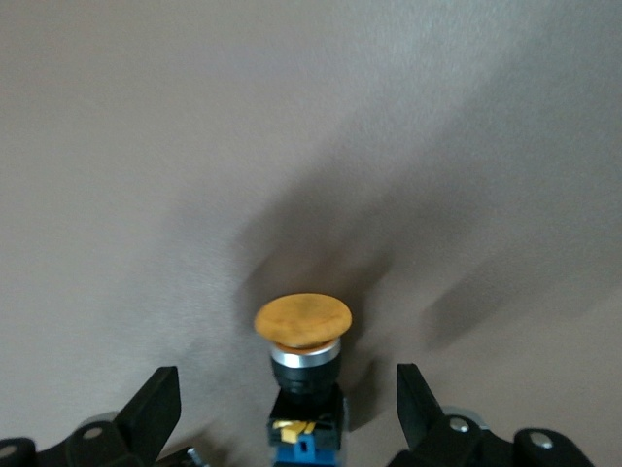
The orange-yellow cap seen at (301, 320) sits 0.028 m from the gripper's fingertips.
